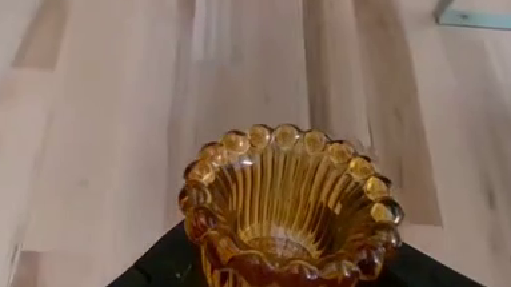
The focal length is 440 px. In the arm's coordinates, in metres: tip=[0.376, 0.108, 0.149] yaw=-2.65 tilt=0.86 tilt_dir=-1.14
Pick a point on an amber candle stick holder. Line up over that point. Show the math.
Amber candle stick holder: at (291, 210)
Spot straight below the gripper: (277, 228)
Gap right in the image: about 0.000 m
Gap up in the image: about -0.002 m
Image right, in the arm's axes = (cos(yaw), sin(yaw)) = (cos(-2.65), sin(-2.65)) = (-0.882, -0.472)
Image up, in the arm's axes = (-sin(yaw), cos(yaw)) = (0.472, -0.882)
Move = gap right * image right + gap up * image up = 0.000 * (-0.882, -0.472) + (-0.002) * (0.472, -0.882) = (-0.001, 0.002) m
New position = tip + move = (0.376, 0.108) + (-0.001, 0.002) = (0.375, 0.110) m
Distance to move = sqrt((-0.001)^2 + 0.002^2) = 0.002 m
Already lined up (within 0.02 m)? 0.002 < 0.02, so yes
